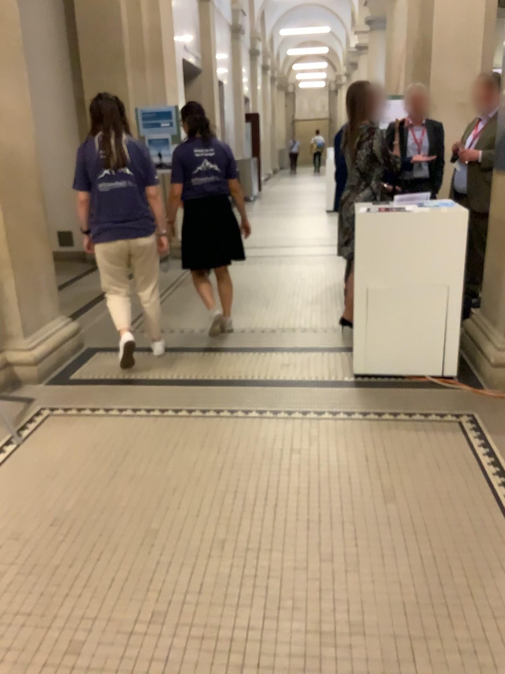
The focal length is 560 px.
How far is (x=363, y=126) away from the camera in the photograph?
3877 millimetres

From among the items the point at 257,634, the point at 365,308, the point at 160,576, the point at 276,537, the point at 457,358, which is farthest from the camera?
the point at 457,358

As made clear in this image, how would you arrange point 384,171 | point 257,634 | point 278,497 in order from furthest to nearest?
point 384,171 → point 278,497 → point 257,634

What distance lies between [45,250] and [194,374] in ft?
4.39

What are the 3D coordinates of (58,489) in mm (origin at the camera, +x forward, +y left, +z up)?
(2434, 836, -691)

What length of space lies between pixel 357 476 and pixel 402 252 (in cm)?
139

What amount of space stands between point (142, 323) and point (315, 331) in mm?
1274

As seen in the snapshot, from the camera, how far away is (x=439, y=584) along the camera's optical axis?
1.83 metres

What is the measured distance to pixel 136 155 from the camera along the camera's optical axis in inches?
138

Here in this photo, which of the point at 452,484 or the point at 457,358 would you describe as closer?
the point at 452,484

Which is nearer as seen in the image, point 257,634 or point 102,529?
point 257,634

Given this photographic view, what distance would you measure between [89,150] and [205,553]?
8.07 ft

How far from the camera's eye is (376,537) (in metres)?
2.06

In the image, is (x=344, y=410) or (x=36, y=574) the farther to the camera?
(x=344, y=410)

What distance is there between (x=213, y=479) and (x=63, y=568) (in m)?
0.71

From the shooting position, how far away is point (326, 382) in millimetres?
3391

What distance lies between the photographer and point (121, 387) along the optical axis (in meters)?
3.44

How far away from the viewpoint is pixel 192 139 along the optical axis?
3.97m

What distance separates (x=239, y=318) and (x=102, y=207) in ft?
5.13

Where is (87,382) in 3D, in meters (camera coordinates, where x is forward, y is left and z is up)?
(3.53, 1.03, -0.33)

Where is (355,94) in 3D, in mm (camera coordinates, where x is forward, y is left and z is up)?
(3826, -704, 1592)

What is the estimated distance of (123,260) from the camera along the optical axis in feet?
12.0

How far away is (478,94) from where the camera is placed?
4406 millimetres
